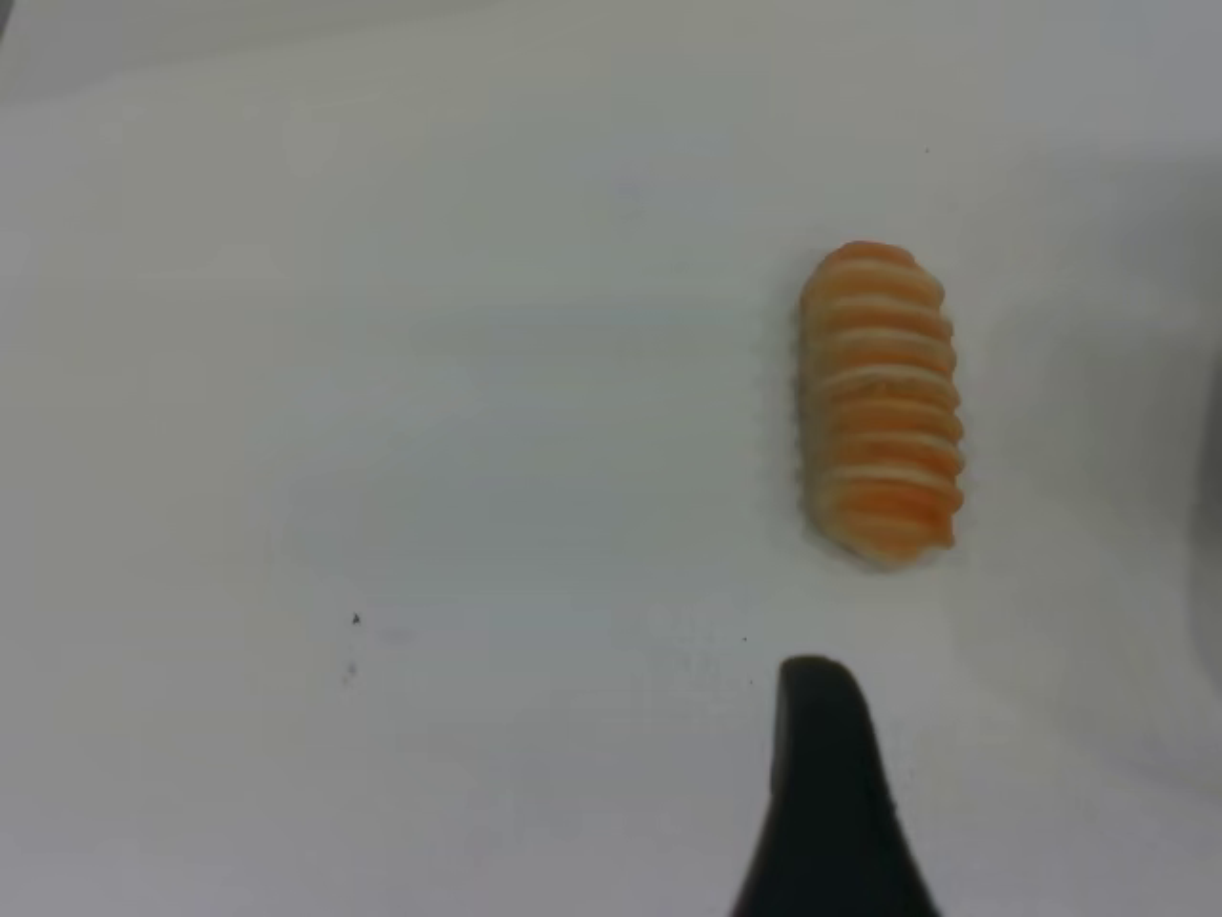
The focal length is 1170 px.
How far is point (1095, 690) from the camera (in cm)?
46.4
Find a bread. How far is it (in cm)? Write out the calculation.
Location: (879, 423)
Edge pixels: (799, 410), (959, 397)
Size in the image = sqrt((959 - 799)^2 + (410 - 397)^2) = 161 px
Real size: about 6.5 cm
Depth = focal length * real size / size in the image = 1170 * 6.5 / 161 = 47.2 cm
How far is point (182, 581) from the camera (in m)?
0.467
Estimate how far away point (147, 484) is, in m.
0.485
